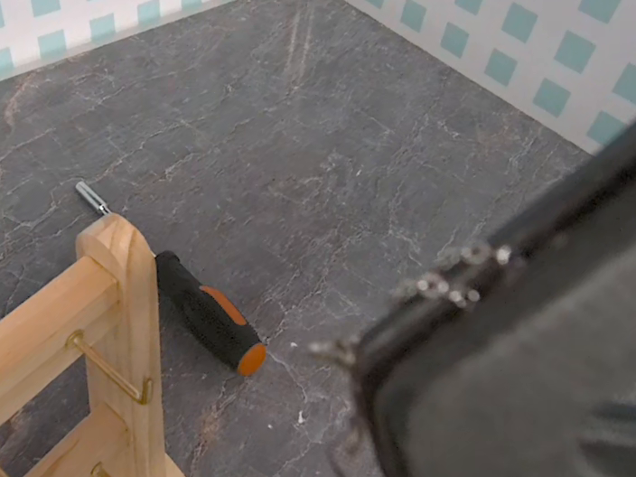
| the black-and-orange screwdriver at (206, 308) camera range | 0.377 m |
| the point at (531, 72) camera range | 0.681 m |
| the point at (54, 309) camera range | 0.175 m |
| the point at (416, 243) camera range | 0.486 m |
